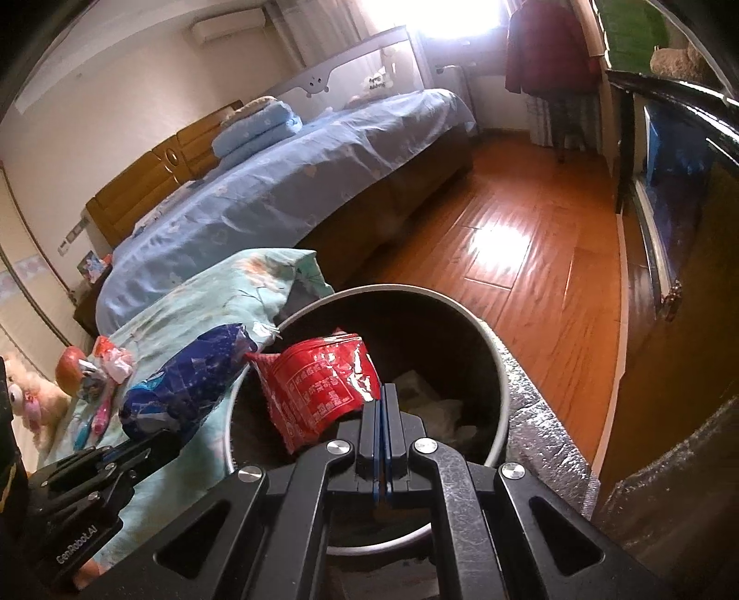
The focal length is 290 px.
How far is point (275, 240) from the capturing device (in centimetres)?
66.4

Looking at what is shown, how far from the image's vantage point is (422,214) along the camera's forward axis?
3.979ft

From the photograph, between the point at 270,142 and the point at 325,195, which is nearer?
the point at 325,195

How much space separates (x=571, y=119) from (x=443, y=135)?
3.724ft

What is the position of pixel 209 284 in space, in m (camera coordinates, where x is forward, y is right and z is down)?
(0.320, -0.212, -0.042)

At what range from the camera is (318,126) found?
123.2cm

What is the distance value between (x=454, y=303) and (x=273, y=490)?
6.78 inches

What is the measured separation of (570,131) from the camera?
129.3 cm

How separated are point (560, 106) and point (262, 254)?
2.107 meters

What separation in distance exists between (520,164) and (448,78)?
2.389ft

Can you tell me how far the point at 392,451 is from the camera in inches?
3.04

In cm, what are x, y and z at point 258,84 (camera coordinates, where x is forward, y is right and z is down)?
(203.6, -120.7, -242.0)

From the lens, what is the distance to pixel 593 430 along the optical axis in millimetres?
448

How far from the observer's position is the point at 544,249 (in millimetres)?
849

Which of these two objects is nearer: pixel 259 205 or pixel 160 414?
pixel 160 414

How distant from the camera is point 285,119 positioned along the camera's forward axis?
132.2 centimetres

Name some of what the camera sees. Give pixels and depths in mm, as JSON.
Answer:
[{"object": "red wrapper", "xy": [324, 392], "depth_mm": 108}]
